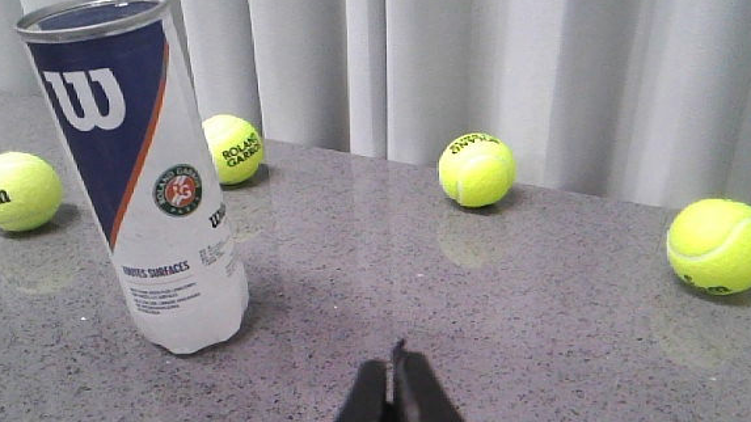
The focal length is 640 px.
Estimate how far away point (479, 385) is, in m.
0.387
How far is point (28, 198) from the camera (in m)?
0.533
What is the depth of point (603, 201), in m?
0.609
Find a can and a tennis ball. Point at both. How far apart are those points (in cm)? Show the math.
Can: pixel (108, 60), depth ≈ 30.2 cm
Tennis ball: pixel (17, 190), depth ≈ 52.8 cm
Offset across the image ≈ 17.5 cm
Depth offset = 52.8 - 30.2 = 22.6 cm
Straight-line distance = √(offset across the image² + depth offset²) = √(17.5² + 22.6²) = 28.6 cm
